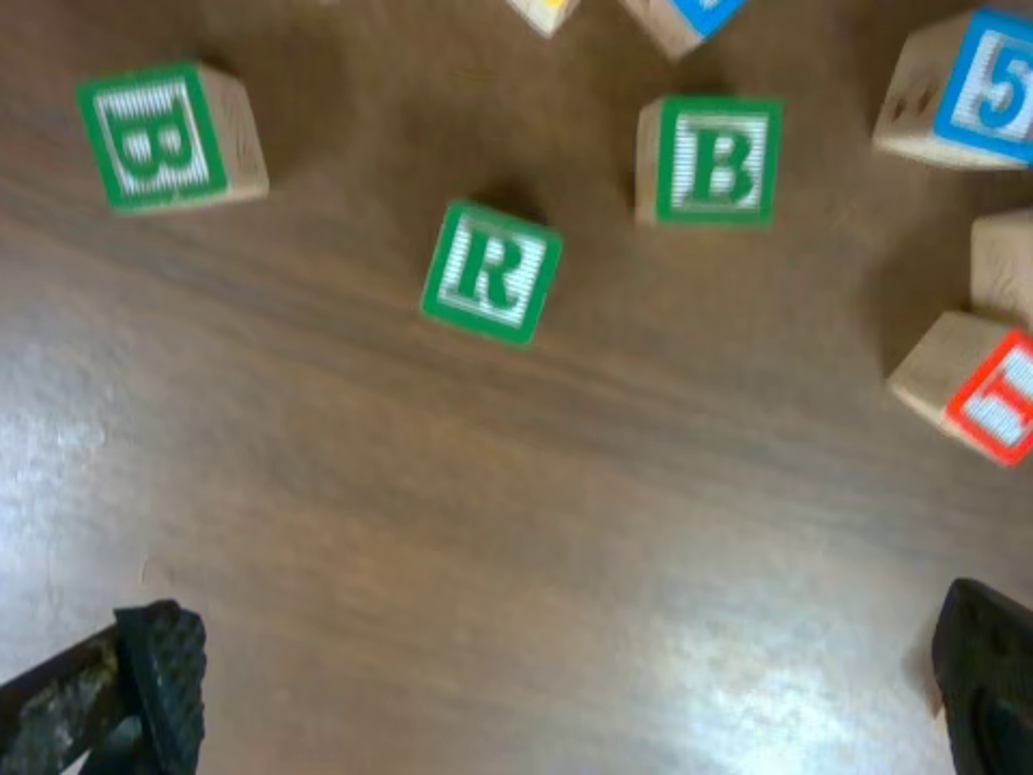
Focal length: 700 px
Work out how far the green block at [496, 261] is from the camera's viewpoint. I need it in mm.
177 millimetres
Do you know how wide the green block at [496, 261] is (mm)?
30 millimetres
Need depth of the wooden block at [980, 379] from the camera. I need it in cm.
19.2 centimetres
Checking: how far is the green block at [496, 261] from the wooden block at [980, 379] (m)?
0.137 metres
